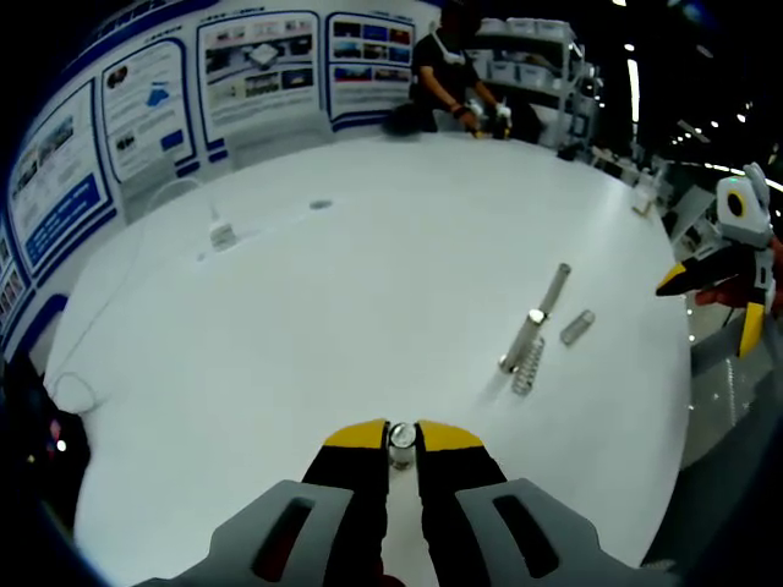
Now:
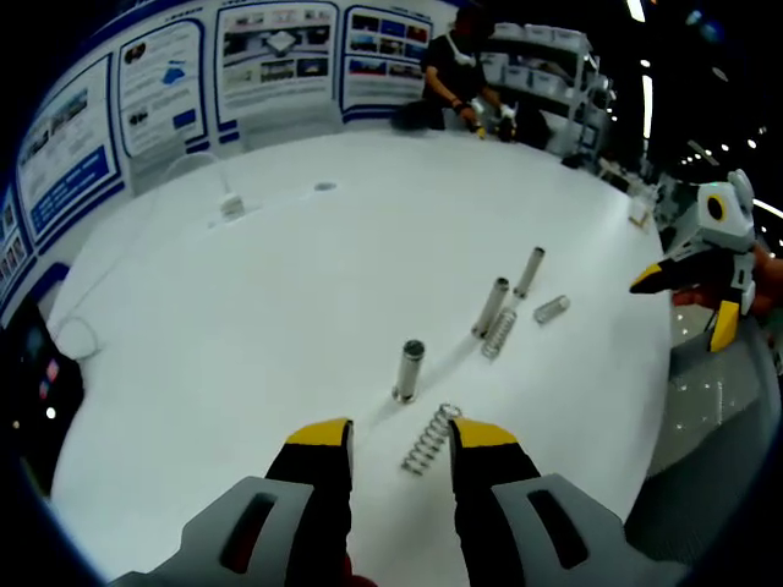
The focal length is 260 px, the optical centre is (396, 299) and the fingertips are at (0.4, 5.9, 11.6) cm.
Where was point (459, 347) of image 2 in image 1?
[488, 384]
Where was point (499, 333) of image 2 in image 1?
[529, 364]
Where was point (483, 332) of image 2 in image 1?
[512, 365]
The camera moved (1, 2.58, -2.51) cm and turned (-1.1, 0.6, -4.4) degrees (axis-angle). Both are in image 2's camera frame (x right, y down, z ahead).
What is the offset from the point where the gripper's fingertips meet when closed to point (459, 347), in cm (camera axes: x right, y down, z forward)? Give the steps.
Same point in image 1: (488, 384)
Lens distortion: too large to triangulate
Estimated depth ≈ 20.5 cm
Right of the camera ≈ 5.1 cm
Down from the camera ≈ 3.9 cm
Offset = (right, down, depth) - fingertips = (5.1, 3.9, 20.5) - (0.4, 5.9, 11.6) = (4.7, -2.0, 8.9) cm
Between the fingers? no
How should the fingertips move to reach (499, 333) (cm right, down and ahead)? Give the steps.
Same point in image 1: (529, 364)
Lens distortion: too large to triangulate
Estimated depth ≈ 20.8 cm
Right of the camera ≈ 8.8 cm
Down from the camera ≈ 2.8 cm
Offset = (right, down, depth) - fingertips = (8.8, 2.8, 20.8) - (0.4, 5.9, 11.6) = (8.4, -3.1, 9.2) cm
Between the fingers? no
